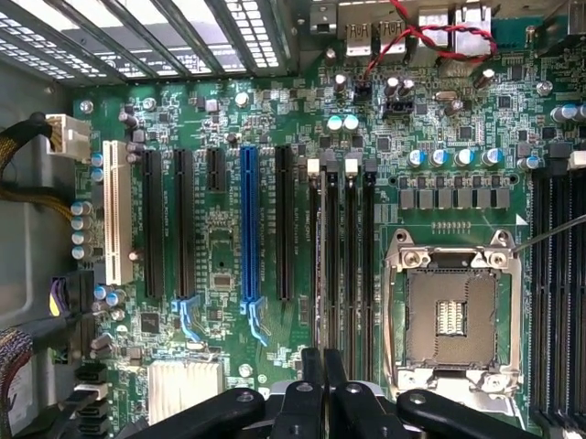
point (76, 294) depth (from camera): 21.4 centimeters
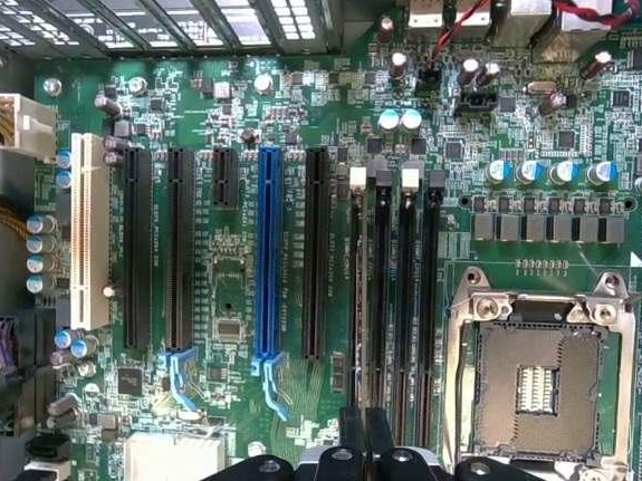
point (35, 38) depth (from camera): 18.8 centimeters
